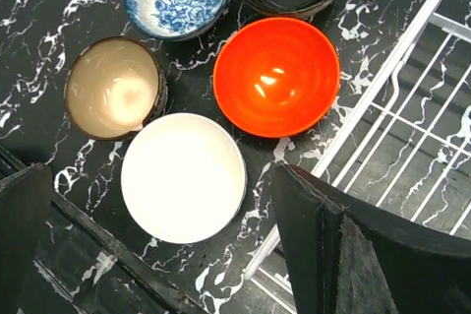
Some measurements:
If air were blown at the dish rack located at <455, 151> from the outside inward toward the photo's middle, which way would the dish rack located at <455, 151> be pushed, left or right?
[A] left [B] right
A

If the image were rotated a full 360 degrees, which side would the dish rack located at <455, 151> be on, right or left?
[A] right [B] left
A

